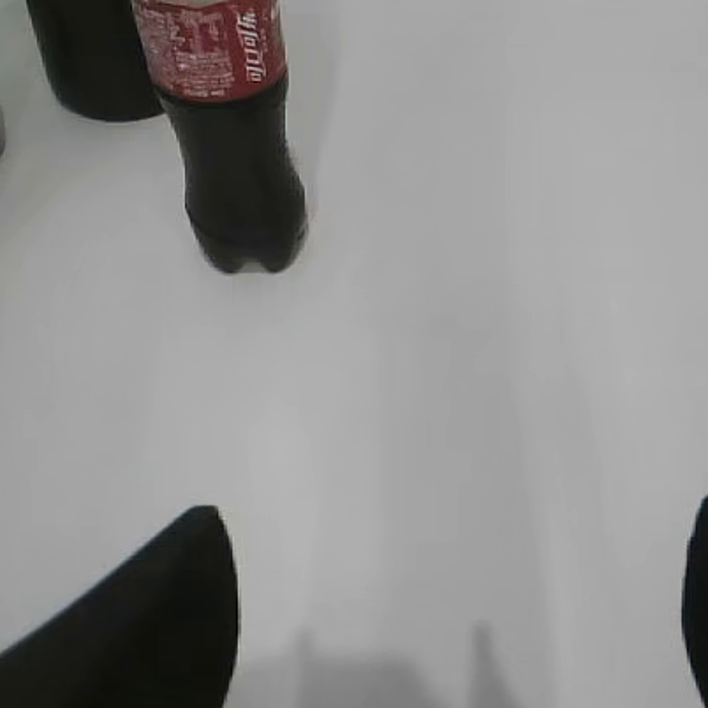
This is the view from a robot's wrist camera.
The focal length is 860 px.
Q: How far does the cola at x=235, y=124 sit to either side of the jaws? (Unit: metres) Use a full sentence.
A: The left-right offset of the cola at x=235, y=124 with respect to the end effector is 0.097 m to the left.
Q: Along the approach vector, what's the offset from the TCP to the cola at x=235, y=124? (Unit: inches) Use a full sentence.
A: Ignoring sideways offset, the cola at x=235, y=124 is ahead of the fingertips along the tool axis by 11.8 in.
